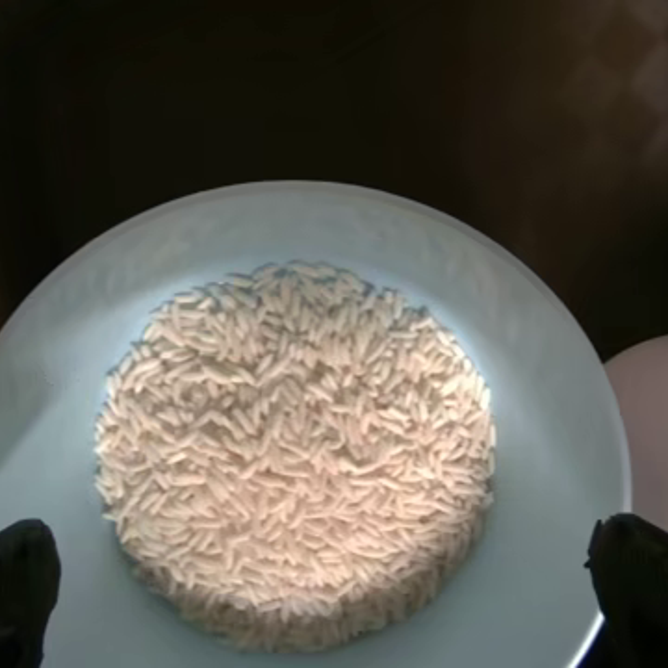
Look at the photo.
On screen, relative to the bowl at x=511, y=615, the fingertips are higher.
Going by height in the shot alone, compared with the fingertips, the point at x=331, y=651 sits lower.
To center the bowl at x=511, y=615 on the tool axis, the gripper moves 4.0 cm right and 3.7 cm down.
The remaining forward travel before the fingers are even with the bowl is 1.7 cm.
